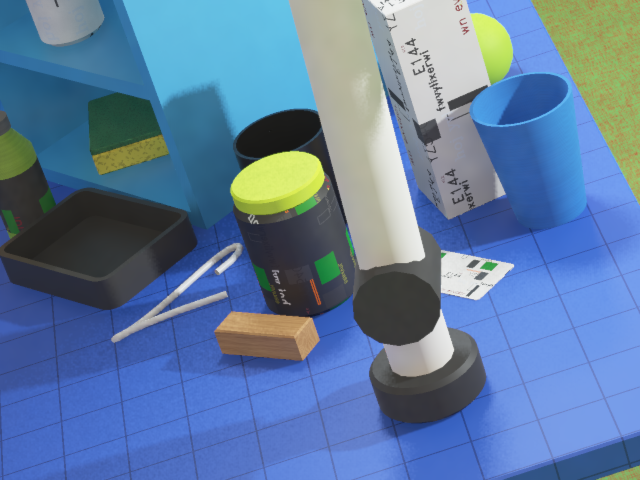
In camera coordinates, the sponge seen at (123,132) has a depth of 8.0 ft.
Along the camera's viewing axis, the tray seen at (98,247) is 7.7 ft out.
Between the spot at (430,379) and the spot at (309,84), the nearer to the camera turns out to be the spot at (430,379).
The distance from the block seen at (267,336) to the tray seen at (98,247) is 1.0 ft.
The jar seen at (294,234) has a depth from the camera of 6.9 ft.
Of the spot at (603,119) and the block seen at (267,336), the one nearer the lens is the block seen at (267,336).
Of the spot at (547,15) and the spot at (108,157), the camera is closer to the spot at (108,157).
